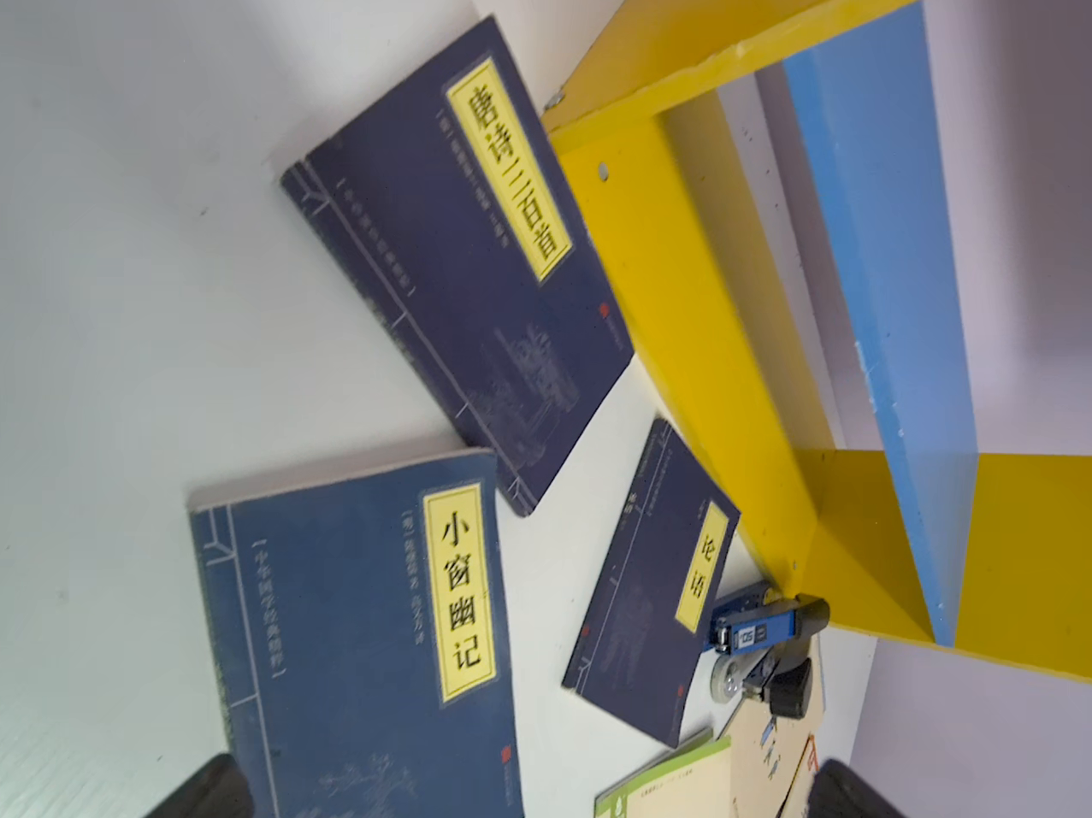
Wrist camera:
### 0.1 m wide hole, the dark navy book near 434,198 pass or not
nope

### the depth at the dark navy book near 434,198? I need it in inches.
~10 in

